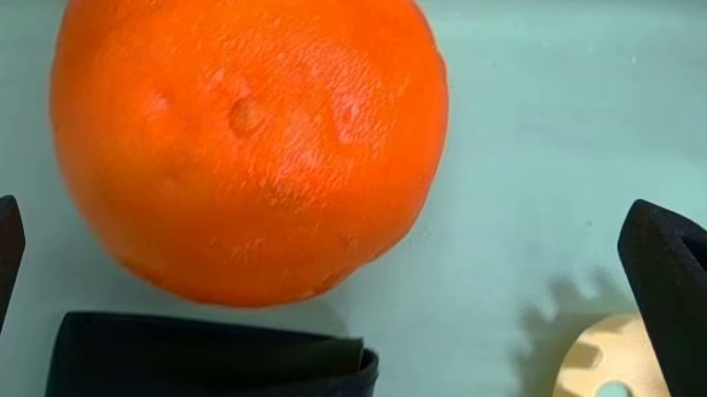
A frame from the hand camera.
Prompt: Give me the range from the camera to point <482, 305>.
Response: 19.6 centimetres

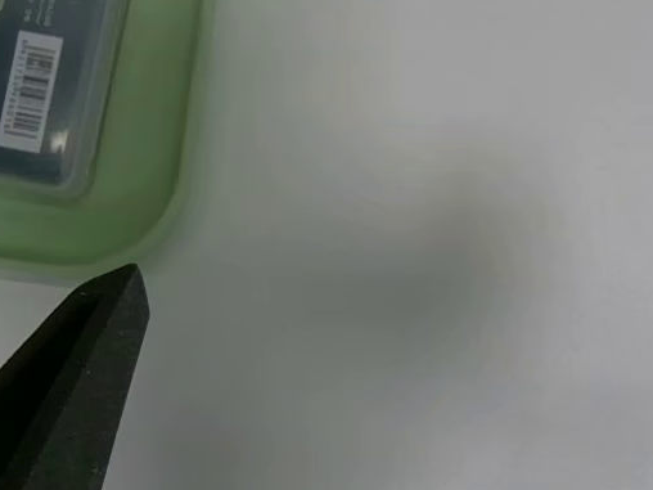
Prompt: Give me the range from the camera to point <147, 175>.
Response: 26.2 centimetres

